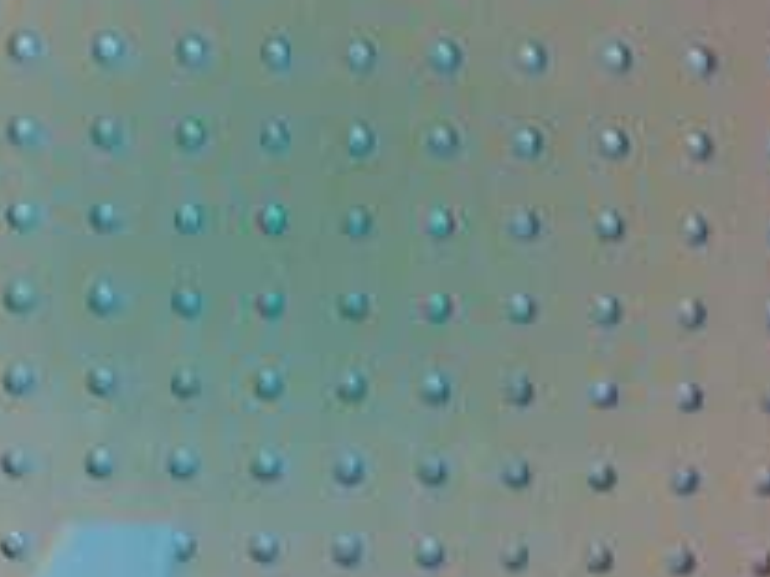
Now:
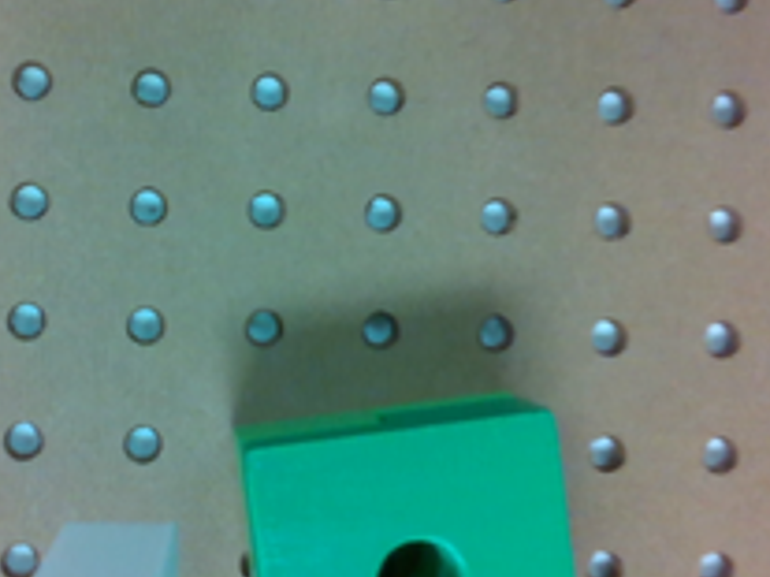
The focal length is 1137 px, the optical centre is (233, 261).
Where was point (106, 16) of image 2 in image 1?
[653, 433]
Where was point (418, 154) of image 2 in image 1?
out of view
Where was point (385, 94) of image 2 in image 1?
out of view
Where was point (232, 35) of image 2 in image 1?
[742, 444]
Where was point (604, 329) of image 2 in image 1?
out of view
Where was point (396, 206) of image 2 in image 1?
out of view
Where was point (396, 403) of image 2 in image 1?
out of view
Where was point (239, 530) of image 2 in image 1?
out of view
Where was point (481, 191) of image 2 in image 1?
out of view
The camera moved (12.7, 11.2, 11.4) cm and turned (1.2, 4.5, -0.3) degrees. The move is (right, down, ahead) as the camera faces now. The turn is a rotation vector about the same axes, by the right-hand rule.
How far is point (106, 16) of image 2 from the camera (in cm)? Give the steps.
Same point in image 1: (653, 433)
Lens distortion: small
Without the rotation = (653, 433) rotated by (-1.2, -4.5, 0.3) degrees = (554, 455)
Disparity in x = 554 - 106 = 448 px
Pixels from centre = 554 - 233 = 321 px
Depth = (focal length * move right - pixels from centre * move ahead) / disparity = (1137 * 12.7 - 321 * 11.4) / 448 = (14439.9 - 3659.4) / 448 = 10780.5 / 448 = 24.1 cm
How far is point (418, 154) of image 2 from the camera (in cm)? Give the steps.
Same point in image 1: out of view, so can't triangulate
Depth by eye: about 24.8 cm
